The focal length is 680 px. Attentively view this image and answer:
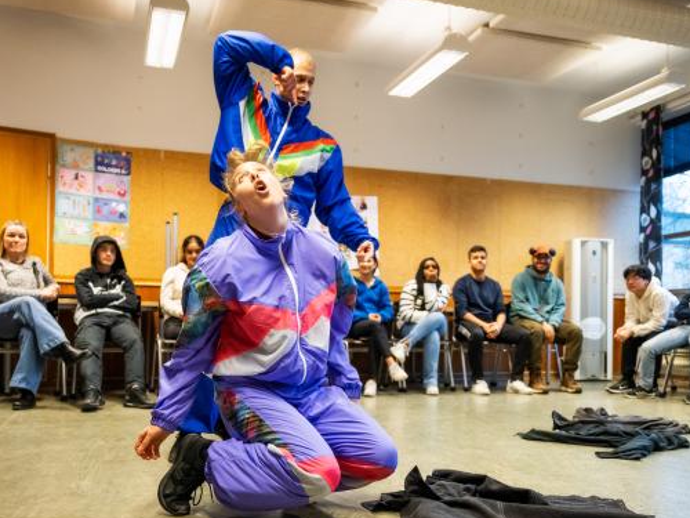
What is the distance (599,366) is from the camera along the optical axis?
7.49 meters

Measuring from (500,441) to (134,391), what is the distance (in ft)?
8.42

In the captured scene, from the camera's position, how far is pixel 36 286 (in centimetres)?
494

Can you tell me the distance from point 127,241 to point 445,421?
3.88 metres

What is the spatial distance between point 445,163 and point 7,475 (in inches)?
240

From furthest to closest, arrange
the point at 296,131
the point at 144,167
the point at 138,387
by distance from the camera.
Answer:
the point at 144,167 → the point at 138,387 → the point at 296,131

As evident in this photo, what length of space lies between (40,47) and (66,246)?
1.82 m

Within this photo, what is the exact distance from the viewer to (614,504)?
1.98 metres

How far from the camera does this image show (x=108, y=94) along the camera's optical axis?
6.63m

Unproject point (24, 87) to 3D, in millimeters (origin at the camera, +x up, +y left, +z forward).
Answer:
(1535, 2889, 6341)

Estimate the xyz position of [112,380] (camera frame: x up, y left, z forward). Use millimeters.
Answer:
(-1107, 2112, 6232)

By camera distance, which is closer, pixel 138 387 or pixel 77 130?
pixel 138 387

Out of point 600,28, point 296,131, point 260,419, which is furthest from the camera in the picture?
point 600,28

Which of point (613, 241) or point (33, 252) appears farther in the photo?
point (613, 241)

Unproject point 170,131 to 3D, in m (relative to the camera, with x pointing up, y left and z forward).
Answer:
(1.23, 1.70, 6.80)

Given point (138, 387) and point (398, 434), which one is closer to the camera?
point (398, 434)

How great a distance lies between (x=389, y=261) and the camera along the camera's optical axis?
24.2ft

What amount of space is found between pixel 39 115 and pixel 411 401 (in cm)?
424

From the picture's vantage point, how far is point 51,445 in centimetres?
307

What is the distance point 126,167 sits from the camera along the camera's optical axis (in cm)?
662

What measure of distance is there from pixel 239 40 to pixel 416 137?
5292 mm

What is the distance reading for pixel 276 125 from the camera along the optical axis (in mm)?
2565

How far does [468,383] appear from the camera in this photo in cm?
665
